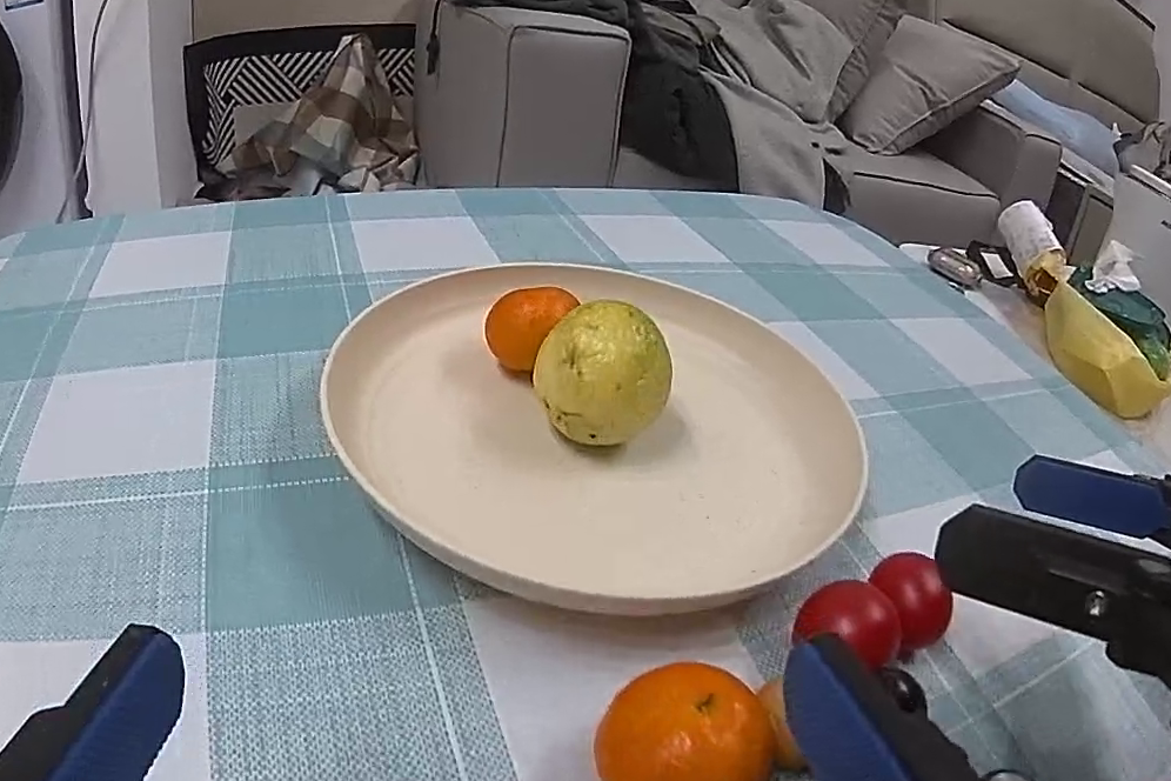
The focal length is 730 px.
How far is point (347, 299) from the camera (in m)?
0.348
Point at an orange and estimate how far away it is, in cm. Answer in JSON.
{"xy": [681, 745], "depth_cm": 13.8}
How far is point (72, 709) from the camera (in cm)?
8.0
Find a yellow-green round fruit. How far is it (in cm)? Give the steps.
Pixel: (603, 368)
Endpoints: (544, 409), (663, 337)
Size in pixels = √((663 - 544)² + (409 - 337)²) = 139 px
Physical size ≈ 4.8 cm
Distance from the camera = focal length · physical size / size in pixels = 730 · 4.8 / 139 = 25.2 cm
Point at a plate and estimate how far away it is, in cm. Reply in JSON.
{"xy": [747, 479], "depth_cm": 25.3}
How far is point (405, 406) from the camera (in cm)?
27.1
